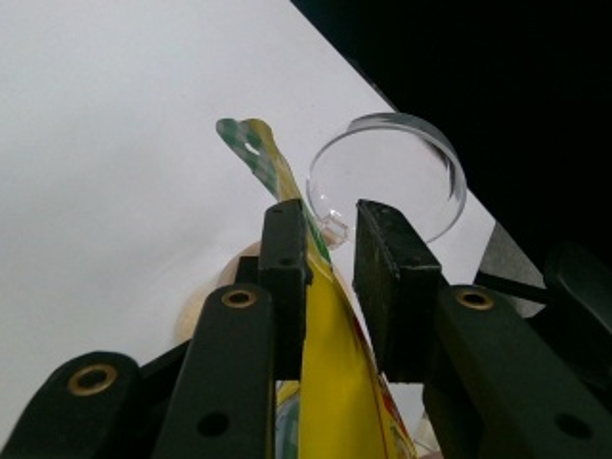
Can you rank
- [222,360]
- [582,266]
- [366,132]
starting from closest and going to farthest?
1. [222,360]
2. [366,132]
3. [582,266]

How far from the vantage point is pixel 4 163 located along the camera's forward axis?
257 millimetres

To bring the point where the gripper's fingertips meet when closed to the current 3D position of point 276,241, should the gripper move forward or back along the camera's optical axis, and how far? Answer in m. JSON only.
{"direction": "back", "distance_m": 0.022}

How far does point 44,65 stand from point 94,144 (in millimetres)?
70

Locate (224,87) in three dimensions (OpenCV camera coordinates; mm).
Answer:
(-75, -130, 376)

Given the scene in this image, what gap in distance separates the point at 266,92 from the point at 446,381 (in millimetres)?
368

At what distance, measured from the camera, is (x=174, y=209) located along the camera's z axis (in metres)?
0.307

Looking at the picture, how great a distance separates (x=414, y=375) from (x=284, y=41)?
0.427 meters

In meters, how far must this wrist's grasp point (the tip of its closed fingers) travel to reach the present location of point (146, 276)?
0.204

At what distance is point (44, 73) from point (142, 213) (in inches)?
4.93

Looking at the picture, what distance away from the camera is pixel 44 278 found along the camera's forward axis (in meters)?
0.246

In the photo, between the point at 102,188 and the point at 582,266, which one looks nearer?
the point at 102,188

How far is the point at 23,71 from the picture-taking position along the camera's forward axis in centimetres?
28.5

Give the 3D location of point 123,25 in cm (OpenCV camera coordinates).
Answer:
(-15.5, -17.3, 34.3)

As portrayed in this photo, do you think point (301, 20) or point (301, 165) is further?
point (301, 20)

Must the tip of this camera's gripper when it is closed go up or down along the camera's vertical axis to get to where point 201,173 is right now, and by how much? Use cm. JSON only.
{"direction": "up", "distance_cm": 4.7}

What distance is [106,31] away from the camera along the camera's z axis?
13.09 inches

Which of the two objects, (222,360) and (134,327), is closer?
(222,360)

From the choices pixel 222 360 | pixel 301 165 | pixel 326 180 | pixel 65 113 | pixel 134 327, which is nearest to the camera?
pixel 222 360

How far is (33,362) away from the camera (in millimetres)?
228

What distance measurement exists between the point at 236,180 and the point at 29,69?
0.168m

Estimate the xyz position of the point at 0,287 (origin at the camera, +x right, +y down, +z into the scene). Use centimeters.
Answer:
(-17.8, 3.4, 23.2)

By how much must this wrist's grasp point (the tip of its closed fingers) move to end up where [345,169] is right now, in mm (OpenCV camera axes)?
(15, -33, 103)

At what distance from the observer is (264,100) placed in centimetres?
39.6

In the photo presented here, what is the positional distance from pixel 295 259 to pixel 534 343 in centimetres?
4.3

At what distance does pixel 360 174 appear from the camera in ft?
0.714

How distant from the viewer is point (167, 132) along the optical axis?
0.328m
